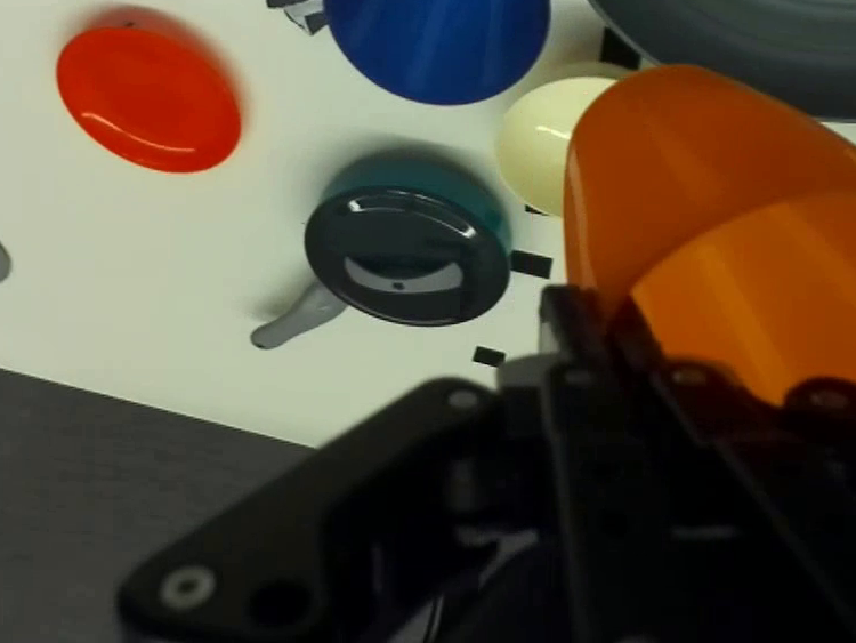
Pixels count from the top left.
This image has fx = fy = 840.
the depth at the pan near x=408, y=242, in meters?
0.438
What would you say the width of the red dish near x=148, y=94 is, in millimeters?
96
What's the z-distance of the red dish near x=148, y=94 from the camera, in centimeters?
42.3
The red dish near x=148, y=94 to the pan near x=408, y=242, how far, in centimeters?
15.1
